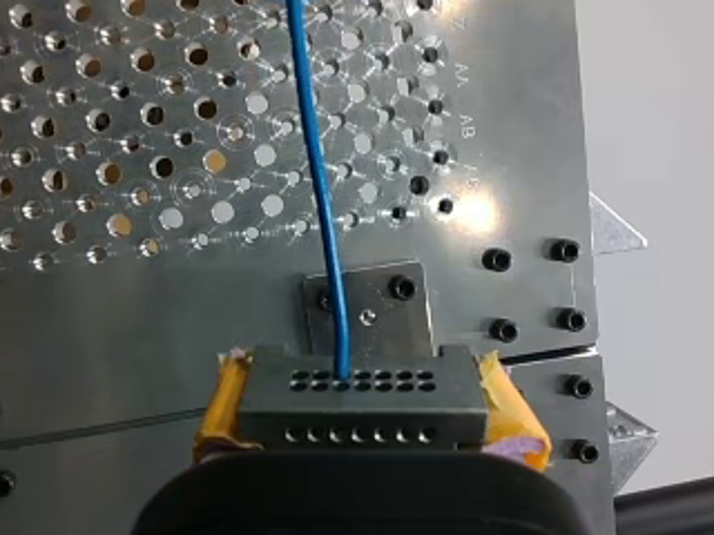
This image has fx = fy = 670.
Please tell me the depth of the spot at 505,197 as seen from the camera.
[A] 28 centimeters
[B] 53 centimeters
[A]

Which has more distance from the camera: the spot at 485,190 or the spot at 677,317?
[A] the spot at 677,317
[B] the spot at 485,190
[A]

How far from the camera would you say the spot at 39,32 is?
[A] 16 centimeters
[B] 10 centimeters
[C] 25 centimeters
[C]

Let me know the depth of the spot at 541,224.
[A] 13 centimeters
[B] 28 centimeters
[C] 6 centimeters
[B]

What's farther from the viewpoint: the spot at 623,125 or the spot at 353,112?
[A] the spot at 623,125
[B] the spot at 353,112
[A]

